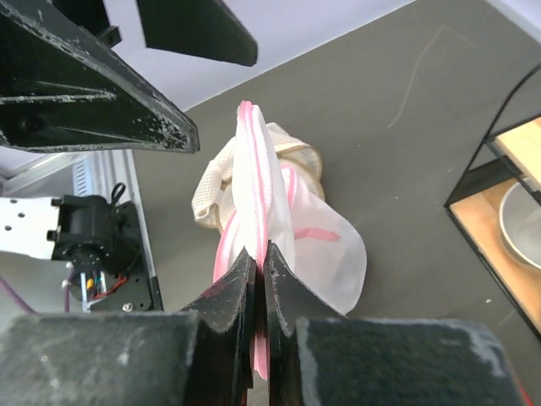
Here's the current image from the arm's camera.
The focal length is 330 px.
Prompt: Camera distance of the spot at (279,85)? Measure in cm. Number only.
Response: 62.0

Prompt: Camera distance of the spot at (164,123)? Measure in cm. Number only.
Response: 13.2

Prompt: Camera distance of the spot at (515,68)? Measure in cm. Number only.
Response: 51.7

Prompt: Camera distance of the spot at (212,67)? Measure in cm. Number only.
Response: 65.0

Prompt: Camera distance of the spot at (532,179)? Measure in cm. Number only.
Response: 27.8

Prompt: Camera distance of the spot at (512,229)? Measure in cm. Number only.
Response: 38.2

